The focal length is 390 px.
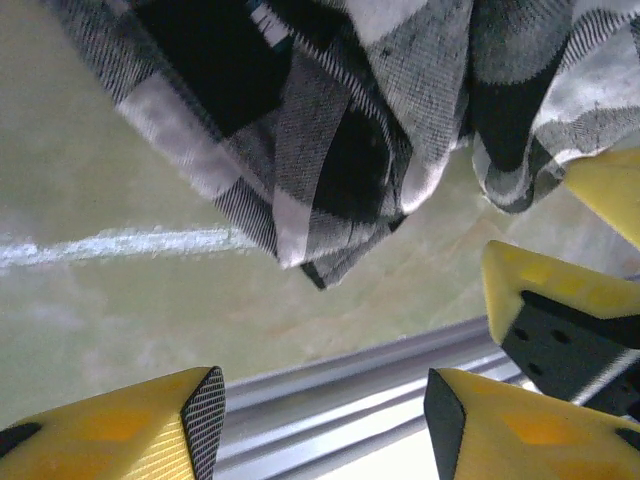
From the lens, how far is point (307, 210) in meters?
0.117

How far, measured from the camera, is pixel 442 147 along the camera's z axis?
95 mm

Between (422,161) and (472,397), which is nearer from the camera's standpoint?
(472,397)

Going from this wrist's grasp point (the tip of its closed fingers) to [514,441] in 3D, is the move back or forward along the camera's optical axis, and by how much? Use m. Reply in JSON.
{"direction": "back", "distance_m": 0.037}

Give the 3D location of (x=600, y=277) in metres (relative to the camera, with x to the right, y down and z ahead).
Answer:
(0.096, 0.013, 0.133)

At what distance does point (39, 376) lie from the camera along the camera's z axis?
0.441 feet

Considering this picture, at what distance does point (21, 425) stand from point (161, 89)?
0.280ft

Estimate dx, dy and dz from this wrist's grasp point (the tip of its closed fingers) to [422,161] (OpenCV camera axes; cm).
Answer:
(2.5, -4.9, 0.3)

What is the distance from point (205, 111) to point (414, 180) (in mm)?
63

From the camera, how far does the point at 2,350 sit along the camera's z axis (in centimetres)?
12.5

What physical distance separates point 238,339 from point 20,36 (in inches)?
4.99

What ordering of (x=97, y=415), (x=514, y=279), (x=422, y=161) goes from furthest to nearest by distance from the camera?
1. (x=514, y=279)
2. (x=422, y=161)
3. (x=97, y=415)

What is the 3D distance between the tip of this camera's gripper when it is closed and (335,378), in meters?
0.134

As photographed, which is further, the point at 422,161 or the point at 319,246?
the point at 319,246

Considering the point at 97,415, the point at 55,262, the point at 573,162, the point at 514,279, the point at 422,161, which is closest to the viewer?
the point at 97,415

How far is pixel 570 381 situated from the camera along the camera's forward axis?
0.456 feet

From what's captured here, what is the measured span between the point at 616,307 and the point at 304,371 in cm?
13.8

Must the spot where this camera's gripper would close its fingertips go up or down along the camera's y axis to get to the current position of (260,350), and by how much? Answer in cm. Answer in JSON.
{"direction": "down", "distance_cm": 2.1}

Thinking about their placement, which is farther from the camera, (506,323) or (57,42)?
(506,323)

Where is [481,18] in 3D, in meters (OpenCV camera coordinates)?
(0.037, -0.050, 0.089)

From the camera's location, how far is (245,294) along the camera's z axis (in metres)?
0.164

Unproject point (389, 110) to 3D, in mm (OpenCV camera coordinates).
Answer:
(16, -29, 89)

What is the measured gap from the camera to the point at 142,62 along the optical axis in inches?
4.12

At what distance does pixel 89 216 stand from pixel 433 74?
4.23 inches

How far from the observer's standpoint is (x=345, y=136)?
0.333 feet

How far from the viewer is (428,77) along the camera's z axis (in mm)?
81

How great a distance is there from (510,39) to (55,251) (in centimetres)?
13.9
